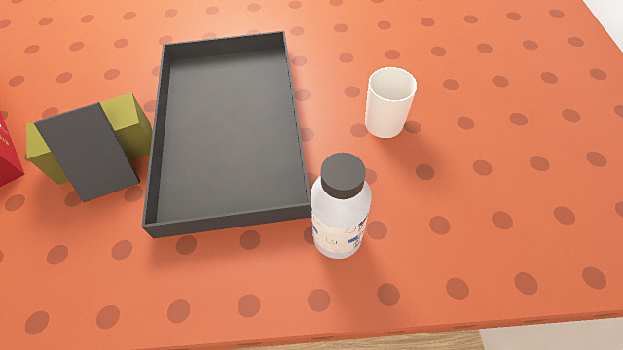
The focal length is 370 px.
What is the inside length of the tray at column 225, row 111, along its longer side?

~239mm

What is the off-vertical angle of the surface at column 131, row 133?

~0 degrees

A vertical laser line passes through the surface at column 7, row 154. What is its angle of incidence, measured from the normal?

~90 degrees

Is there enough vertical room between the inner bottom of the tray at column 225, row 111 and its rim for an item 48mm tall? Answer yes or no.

no

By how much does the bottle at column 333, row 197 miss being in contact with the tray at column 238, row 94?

~7mm

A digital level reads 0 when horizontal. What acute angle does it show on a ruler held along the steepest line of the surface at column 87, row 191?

~58 degrees

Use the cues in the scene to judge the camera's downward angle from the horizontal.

~58 degrees

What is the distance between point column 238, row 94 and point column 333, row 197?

~234mm

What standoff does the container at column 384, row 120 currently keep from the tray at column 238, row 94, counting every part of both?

~72mm

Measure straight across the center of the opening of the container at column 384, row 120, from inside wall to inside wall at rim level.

~44mm

